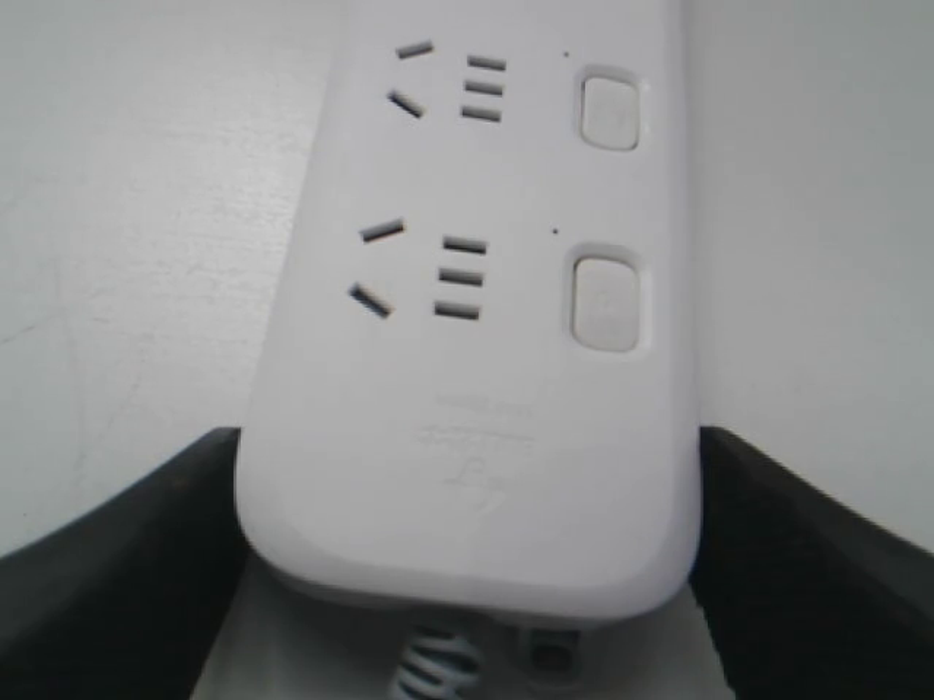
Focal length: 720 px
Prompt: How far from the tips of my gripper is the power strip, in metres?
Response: My estimate: 0.026 m.

